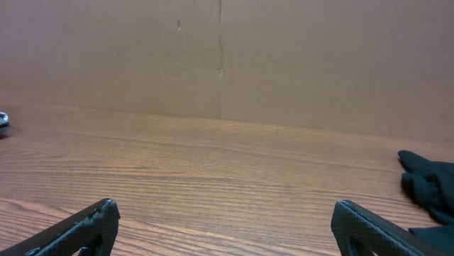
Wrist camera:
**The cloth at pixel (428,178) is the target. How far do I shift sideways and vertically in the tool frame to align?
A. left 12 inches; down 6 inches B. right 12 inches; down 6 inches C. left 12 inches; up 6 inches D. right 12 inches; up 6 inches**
B

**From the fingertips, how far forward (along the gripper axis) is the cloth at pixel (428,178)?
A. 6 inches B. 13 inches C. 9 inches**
C

